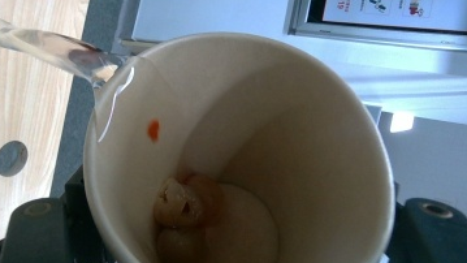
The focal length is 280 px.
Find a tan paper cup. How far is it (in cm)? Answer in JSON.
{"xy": [267, 128], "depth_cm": 11.7}
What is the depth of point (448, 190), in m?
1.745
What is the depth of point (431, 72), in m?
1.200
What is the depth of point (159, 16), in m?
1.556
